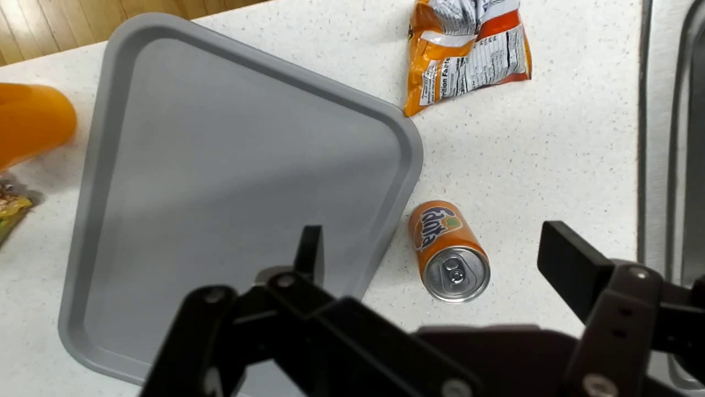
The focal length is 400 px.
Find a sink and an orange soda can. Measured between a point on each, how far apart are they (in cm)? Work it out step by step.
Sink: at (661, 110), depth ~ 37.6 cm
Orange soda can: at (449, 250), depth ~ 31.8 cm
Gap across the image ~ 24.5 cm
Depth gap = 37.6 - 31.8 = 5.8 cm
Distance = sqrt(gap across the image**2 + depth gap**2) = sqrt(24.5**2 + 5.8**2) = 25.2 cm
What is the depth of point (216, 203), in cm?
41.6
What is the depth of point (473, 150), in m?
0.394
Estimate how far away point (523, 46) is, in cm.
34.5
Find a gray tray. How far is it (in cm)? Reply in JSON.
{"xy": [248, 137], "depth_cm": 39.3}
